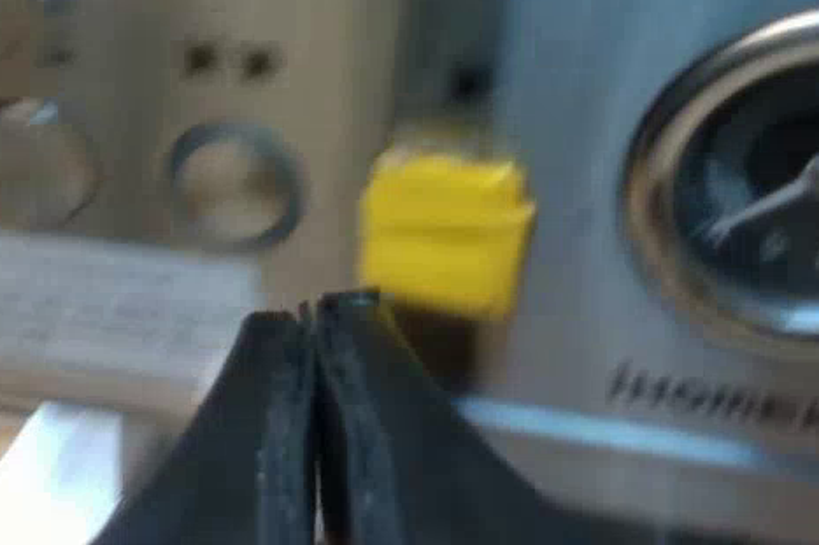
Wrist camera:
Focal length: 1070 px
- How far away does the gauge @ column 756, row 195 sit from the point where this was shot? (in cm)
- I'd say 13.4 centimeters.
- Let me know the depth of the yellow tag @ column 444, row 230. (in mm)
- Around 143 millimeters.
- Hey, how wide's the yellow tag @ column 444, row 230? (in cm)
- Just about 2.2 centimeters.
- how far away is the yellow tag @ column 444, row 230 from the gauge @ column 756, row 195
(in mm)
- 39 millimeters or so.
